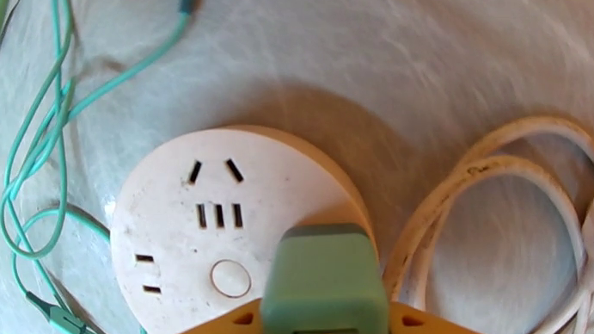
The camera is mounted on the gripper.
To get the round socket out of the picture by the shortest sideways route, do I slide it left or right? Left
If this photo were rotated 90 degrees counterclockwise, would the round socket end up nearer the bottom or top? Bottom
If this were one lens of a stereo pair, which would show the larger disparity between left and right images: the round socket or the green plug? The green plug
If the two objects were slid sideways until they lined up along the camera's line of sight, which would block the other from view, the round socket or the green plug? The green plug
